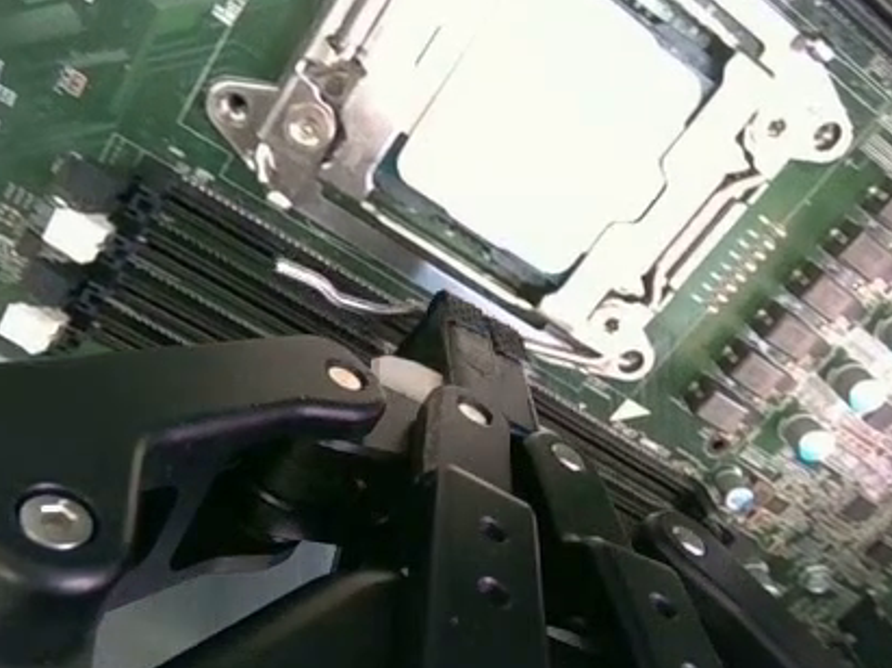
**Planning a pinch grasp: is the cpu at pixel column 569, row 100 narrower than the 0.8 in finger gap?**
no

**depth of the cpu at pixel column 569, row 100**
0.148 m

